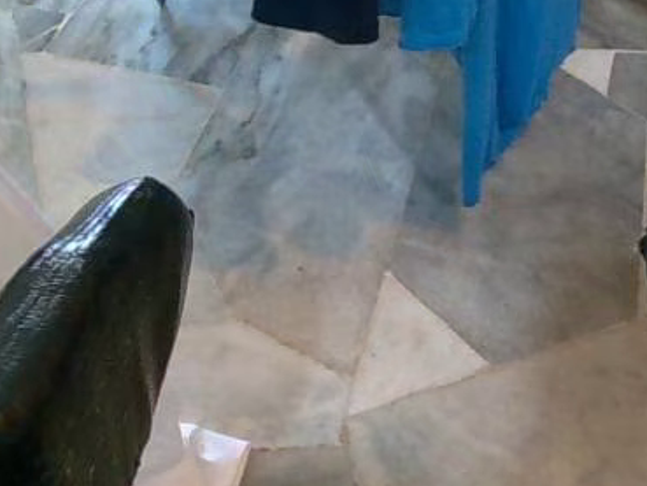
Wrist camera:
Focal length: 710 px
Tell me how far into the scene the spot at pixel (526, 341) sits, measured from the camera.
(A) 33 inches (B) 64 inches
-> A
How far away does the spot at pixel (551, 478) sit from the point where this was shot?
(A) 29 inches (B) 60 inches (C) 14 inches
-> A
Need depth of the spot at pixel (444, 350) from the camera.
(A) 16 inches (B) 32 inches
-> B
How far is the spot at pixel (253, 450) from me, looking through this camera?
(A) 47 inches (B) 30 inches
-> B
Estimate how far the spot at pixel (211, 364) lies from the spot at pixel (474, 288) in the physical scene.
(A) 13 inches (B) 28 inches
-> A
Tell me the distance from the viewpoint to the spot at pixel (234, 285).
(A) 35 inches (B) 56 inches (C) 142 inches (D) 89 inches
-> A
